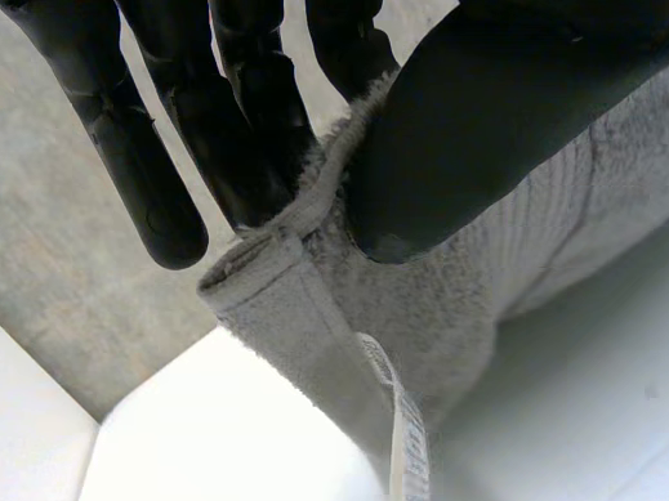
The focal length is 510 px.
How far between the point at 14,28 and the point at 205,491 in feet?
1.810

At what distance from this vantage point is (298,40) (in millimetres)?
667

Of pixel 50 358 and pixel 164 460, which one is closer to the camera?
pixel 164 460

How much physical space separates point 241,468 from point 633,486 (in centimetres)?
26.4

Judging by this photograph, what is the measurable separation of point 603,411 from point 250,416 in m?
0.283

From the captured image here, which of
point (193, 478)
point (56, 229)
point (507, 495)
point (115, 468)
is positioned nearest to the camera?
point (507, 495)

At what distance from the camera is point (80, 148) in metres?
0.613

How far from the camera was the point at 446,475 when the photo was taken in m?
0.268

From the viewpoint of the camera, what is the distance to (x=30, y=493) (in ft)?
1.515

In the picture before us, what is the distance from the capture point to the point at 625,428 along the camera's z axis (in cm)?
23.8

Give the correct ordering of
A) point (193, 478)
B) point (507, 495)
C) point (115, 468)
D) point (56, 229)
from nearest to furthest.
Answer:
point (507, 495) < point (193, 478) < point (115, 468) < point (56, 229)

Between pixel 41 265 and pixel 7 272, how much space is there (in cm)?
4.0

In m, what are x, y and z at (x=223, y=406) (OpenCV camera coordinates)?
(-0.106, 0.150, 0.481)

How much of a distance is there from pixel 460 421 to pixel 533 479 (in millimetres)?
56

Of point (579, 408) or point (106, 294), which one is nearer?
point (579, 408)

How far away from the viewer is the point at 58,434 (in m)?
0.565

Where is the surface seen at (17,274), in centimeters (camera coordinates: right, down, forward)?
(-39.6, 3.1, 61.7)

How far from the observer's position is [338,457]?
0.326m

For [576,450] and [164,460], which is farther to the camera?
[164,460]

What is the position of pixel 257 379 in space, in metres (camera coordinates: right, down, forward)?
(-0.075, 0.125, 0.488)

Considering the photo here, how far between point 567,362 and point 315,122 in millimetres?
500

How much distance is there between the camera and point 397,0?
2.283 feet

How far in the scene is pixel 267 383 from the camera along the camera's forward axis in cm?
46.7
